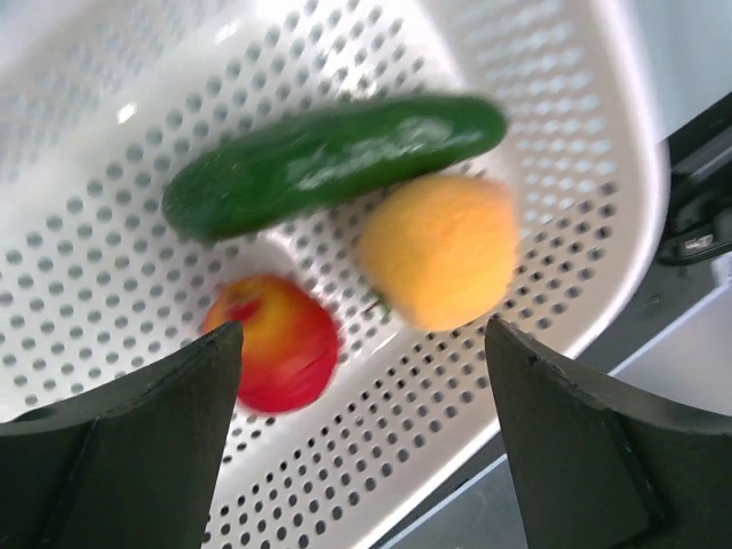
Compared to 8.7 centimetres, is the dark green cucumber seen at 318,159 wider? no
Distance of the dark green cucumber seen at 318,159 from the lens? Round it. approx. 18 centimetres
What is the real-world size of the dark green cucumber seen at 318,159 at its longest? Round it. approx. 16 centimetres
